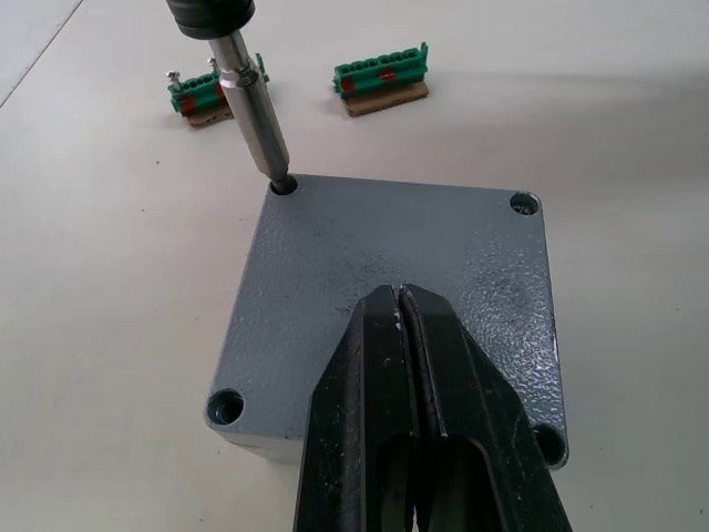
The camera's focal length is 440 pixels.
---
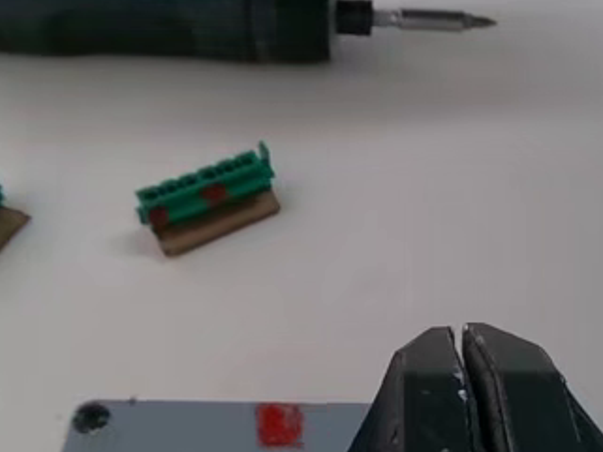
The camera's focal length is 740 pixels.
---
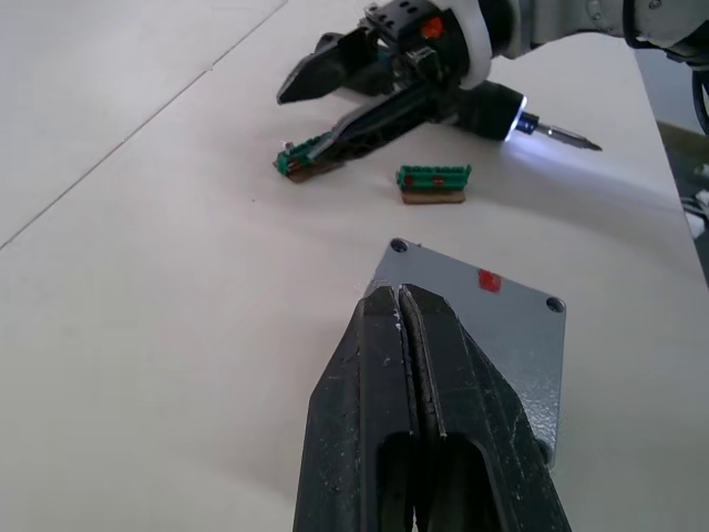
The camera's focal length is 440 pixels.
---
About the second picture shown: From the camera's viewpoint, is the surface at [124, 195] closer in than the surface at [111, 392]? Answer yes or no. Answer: No
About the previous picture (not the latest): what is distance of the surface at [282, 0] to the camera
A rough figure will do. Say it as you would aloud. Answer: Two hundred eighty-two millimetres
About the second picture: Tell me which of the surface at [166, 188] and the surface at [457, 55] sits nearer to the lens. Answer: The surface at [166, 188]
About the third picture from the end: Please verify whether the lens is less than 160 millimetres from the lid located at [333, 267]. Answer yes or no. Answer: Yes
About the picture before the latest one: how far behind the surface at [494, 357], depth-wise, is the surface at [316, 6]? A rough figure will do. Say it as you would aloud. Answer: Two hundred eight millimetres
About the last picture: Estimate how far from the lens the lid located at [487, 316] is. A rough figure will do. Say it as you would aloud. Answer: One hundred fifty-six millimetres
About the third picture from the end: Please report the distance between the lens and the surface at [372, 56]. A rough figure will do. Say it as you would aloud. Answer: Two hundred twenty-three millimetres
